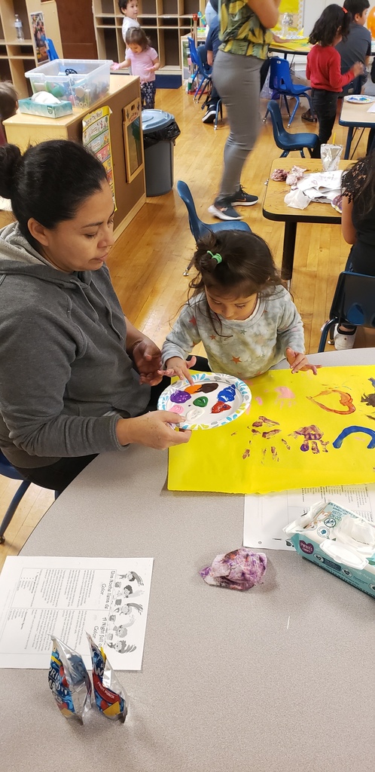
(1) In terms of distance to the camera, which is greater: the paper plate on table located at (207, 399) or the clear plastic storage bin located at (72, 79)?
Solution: The more distant is the clear plastic storage bin.
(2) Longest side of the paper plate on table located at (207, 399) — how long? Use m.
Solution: around 0.22m
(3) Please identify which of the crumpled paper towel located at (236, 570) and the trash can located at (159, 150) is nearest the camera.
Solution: Should be the crumpled paper towel.
